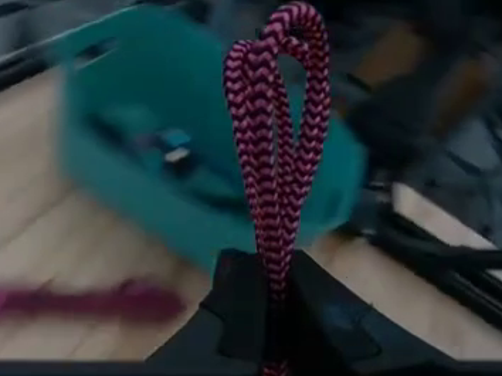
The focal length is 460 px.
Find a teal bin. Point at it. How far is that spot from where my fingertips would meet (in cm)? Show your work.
Where the fingertips would meet: pixel (278, 278), depth ≈ 11.0 cm
Teal bin: pixel (158, 71), depth ≈ 50.4 cm
Forward = object depth − fingertip depth = 50.4 − 11.0 = 39.4 cm
Right of the fingertips ≈ -9.5 cm
Down from the fingertips ≈ -15.8 cm
Straight-line distance = √(forward² + right² + down²) = √(39.4² + (-9.5)² + (-15.8)²) = 43.5 cm
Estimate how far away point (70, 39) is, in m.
0.371
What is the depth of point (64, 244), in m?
0.378
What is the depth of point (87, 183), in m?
0.423
